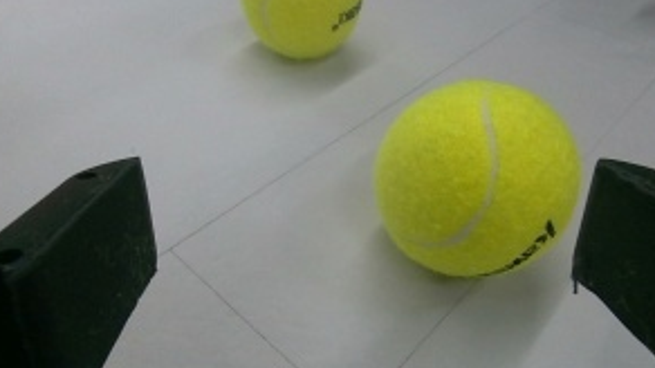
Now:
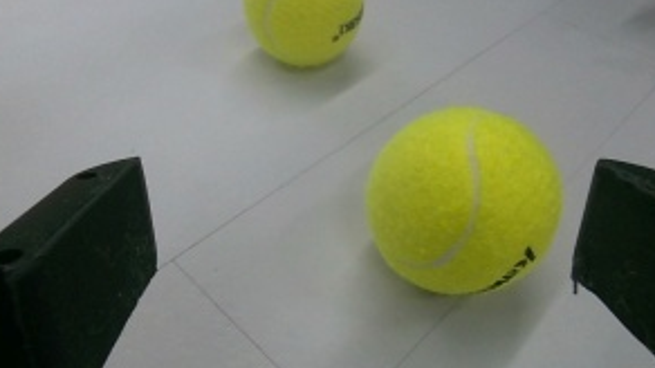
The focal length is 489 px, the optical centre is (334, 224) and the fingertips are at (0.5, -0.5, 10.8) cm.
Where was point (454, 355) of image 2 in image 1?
[471, 341]
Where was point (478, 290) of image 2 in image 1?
[496, 270]
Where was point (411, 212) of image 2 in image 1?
[425, 185]
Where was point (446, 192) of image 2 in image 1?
[462, 162]
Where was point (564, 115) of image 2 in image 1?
[568, 103]
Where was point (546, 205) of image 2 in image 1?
[566, 175]
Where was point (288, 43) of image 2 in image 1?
[286, 34]
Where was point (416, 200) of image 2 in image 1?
[430, 173]
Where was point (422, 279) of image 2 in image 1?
[436, 259]
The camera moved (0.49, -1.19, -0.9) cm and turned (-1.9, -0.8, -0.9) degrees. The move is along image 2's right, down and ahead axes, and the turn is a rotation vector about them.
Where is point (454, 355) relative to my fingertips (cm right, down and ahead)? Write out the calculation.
Match in image 1: (471, 341)
Lens distortion: small
Corrected for the turn = (471, 341) rotated by (1.9, 0.8, 0.9) degrees = (476, 327)
Shift in y = 327 - 355 = -28 px
Pixels from centre = 327 - 224 = 103 px
Depth = (focal length * move down - pixels from centre * move ahead) / shift = (489 * (-1.19) - 103 * (-0.9)) / (-28) = (-581.91 - (-92.7)) / (-28) = -489.21 / (-28) = 17.5 cm
Right of the camera = (x - centre x) * depth / focal length = (454 - 334) * 17.5 / 489 = 4.3 cm
Down from the camera = (y - centre y) * depth / focal length = (355 - 224) * 17.5 / 489 = 4.7 cm
Offset = (right, down, depth) - fingertips = (4.3, 4.7, 17.5) - (0.5, -0.5, 10.8) = (3.8, 5.2, 6.7) cm
Between the fingers? no
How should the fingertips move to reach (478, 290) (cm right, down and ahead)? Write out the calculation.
Match in image 1: (496, 270)
Lens distortion: small
Corrected for the turn = (496, 270) rotated by (1.9, 0.8, 0.9) degrees = (503, 256)
Shift in y = 256 - 290 = -34 px
Pixels from centre = 256 - 224 = 32 px
Depth = (focal length * move down - pixels from centre * move ahead) / shift = (489 * (-1.19) - 32 * (-0.9)) / (-34) = (-581.91 - (-28.8)) / (-34) = -553.11 / (-34) = 16.3 cm
Right of the camera = (x - centre x) * depth / focal length = (478 - 334) * 16.3 / 489 = 4.8 cm
Down from the camera = (y - centre y) * depth / focal length = (290 - 224) * 16.3 / 489 = 2.2 cm
Offset = (right, down, depth) - fingertips = (4.8, 2.2, 16.3) - (0.5, -0.5, 10.8) = (4.3, 2.7, 5.5) cm
Between the fingers? no
